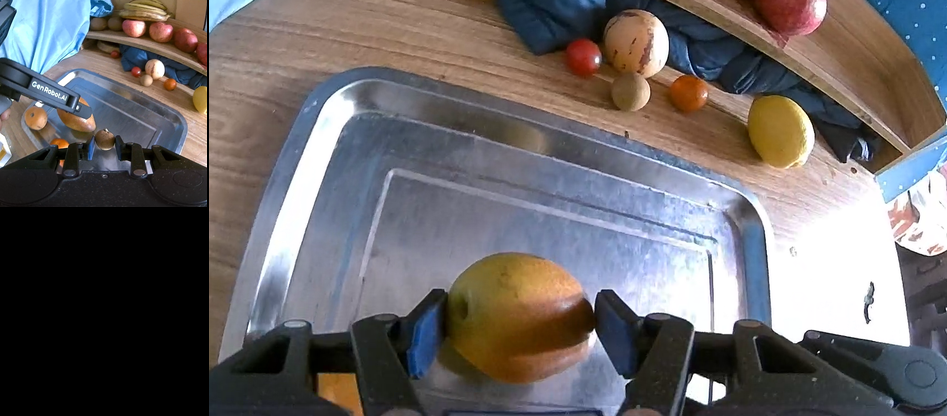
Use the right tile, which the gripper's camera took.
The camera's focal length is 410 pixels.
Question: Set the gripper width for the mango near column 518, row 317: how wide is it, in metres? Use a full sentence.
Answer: The true width of the mango near column 518, row 317 is 0.051 m.

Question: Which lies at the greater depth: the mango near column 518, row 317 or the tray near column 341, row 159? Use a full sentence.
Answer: Of the mango near column 518, row 317 and the tray near column 341, row 159, the one farther from the camera is the tray.

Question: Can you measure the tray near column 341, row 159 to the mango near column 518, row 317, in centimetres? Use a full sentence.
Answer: The direct distance between the tray near column 341, row 159 and the mango near column 518, row 317 works out to 12.9 cm.

